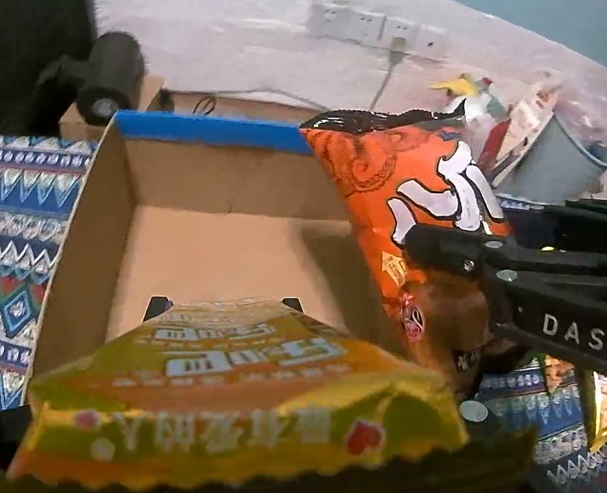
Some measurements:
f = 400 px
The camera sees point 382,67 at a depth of 892 millimetres.
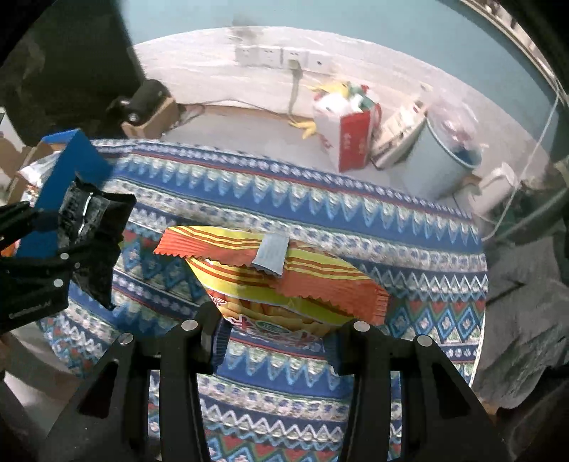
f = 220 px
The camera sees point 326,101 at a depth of 532 millimetres.
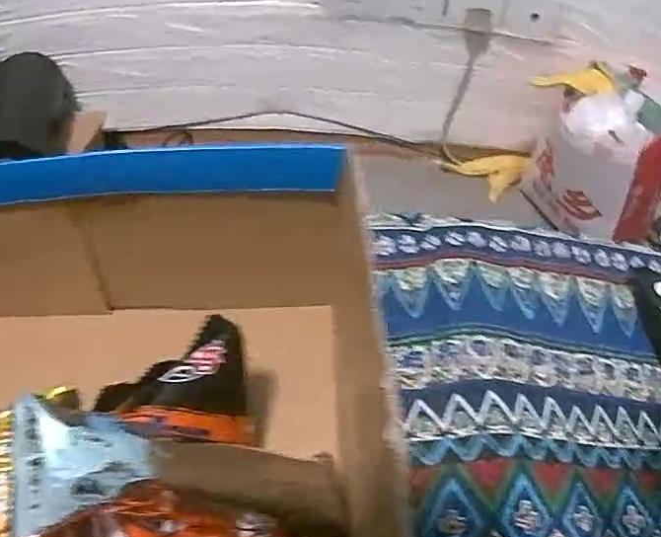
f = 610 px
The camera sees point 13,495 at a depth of 153 millimetres.
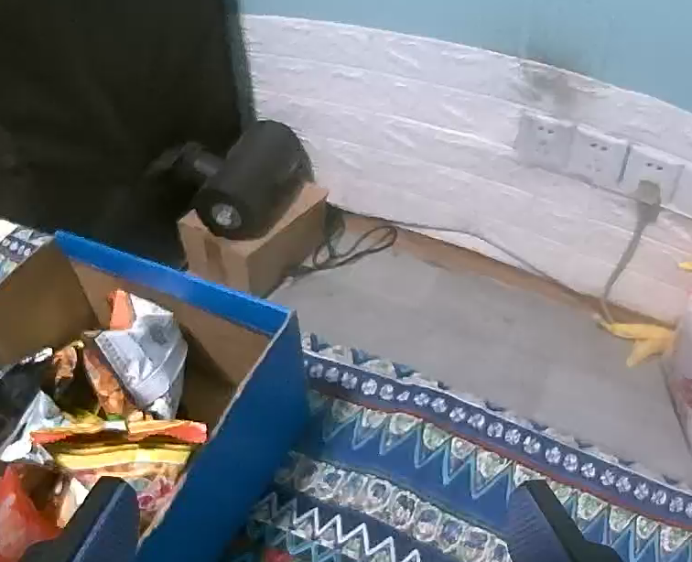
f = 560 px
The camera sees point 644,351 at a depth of 867 millimetres.
